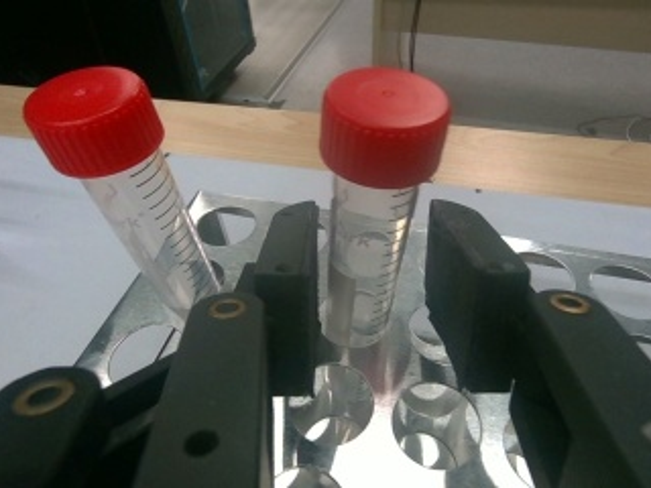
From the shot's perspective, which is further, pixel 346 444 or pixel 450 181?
pixel 450 181

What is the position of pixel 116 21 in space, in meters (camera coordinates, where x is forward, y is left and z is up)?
(1.188, 0.554, 0.593)

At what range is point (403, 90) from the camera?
0.234 ft

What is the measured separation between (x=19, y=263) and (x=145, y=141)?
201mm

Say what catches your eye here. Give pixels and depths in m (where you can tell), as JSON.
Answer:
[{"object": "red-capped tube", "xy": [373, 204], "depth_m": 0.076}, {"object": "metal rack", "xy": [623, 306]}]

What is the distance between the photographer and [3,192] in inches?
10.90

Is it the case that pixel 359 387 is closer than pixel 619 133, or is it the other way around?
pixel 359 387

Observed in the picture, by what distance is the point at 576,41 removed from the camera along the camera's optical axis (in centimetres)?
118.9

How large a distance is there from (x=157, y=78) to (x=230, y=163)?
4.029 feet

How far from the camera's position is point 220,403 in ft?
0.17

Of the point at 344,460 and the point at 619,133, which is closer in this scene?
the point at 344,460

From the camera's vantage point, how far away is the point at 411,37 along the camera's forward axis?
1.25m

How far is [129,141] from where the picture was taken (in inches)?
3.10

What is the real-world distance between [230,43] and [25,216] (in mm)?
1627

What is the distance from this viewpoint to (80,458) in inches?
2.04

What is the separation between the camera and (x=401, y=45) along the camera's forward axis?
134.7 cm

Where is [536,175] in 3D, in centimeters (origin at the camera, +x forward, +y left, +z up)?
(29.3, -14.2, 4.6)

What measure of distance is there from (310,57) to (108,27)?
99.9 cm
